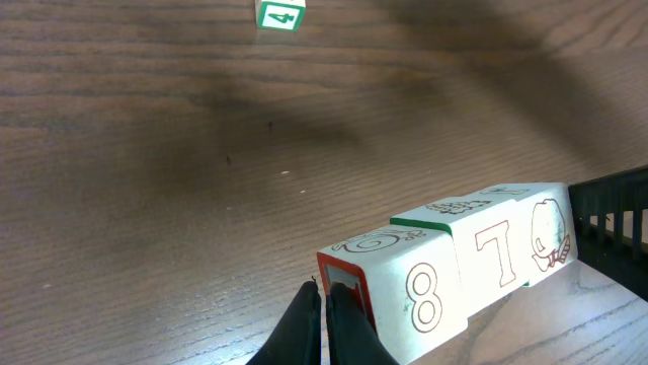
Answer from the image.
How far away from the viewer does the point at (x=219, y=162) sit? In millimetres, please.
214 millimetres
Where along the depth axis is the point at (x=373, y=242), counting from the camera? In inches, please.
3.9 inches
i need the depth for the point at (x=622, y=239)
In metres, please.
0.114 metres
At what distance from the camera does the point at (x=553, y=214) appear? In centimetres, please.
11.5 centimetres
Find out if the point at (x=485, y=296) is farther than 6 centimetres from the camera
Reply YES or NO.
YES
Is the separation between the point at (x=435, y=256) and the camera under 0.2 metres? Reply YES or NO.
YES
